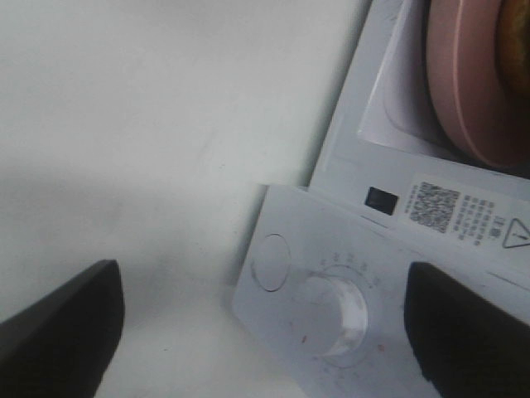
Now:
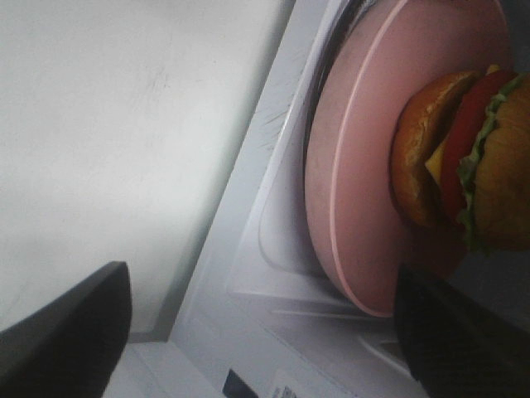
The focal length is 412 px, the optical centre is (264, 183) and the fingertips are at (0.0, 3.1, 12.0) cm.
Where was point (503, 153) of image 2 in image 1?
out of view
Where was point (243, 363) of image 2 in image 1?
[381, 179]
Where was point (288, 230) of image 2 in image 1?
[408, 103]
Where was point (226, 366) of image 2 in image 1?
[366, 186]
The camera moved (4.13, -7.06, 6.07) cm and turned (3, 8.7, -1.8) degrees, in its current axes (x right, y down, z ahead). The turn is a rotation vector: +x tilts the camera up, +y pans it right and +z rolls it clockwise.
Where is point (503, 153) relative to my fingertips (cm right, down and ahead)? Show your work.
Same point in image 1: out of view, so can't triangulate
Depth ≈ 21.8 cm
Right of the camera ≈ 12.4 cm
Down from the camera ≈ -1.5 cm
Offset = (right, down, depth) - fingertips = (12.4, -1.5, 21.8) - (0.0, 3.1, 12.0) = (12.4, -4.6, 9.8) cm
Would closing now pinch that exact spot? no
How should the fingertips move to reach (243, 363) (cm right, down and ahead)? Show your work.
Same point in image 1: (381, 179)
Lens distortion: small
Corrected for the turn = (381, 179) rotated by (-3, -8.7, 1.8) degrees = (316, 203)
Parallax in y = 203 - 363 = -160 px
Pixels from centre = 203 - 183 = 20 px
Depth = (focal length × move down - pixels from centre × move ahead) / parallax = (412 × (-7.06) - 20 × 6.07) / (-160) = (-2908.72 - 121.4) / (-160) = -3030.12 / (-160) = 18.9 cm
Right of the camera = (x - centre x) × depth / focal length = (243 - 264) × 18.9 / 412 = -1.0 cm
Down from the camera = (y - centre y) × depth / focal length = (363 - 183) × 18.9 / 412 = 8.3 cm
Offset = (right, down, depth) - fingertips = (-1.0, 8.3, 18.9) - (0.0, 3.1, 12.0) = (-1.0, 5.2, 6.9) cm
Would closing now pinch that exact spot? no
